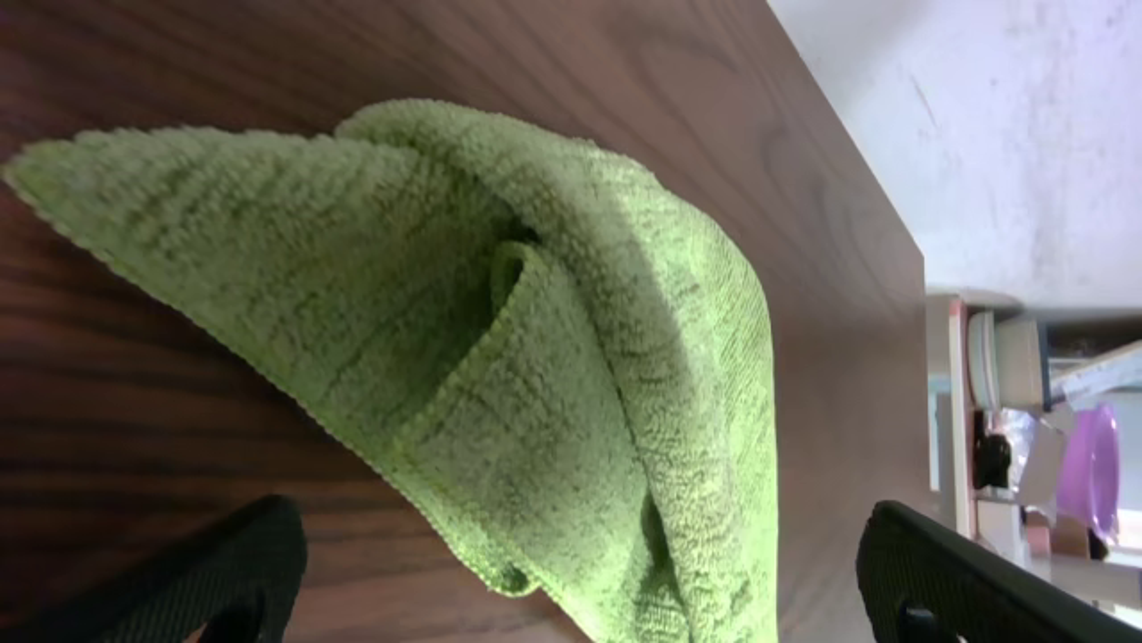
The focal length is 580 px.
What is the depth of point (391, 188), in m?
0.10
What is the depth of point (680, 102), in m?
0.24
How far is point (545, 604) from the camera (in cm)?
16.5
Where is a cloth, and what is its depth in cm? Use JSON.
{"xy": [450, 268], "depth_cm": 11.9}
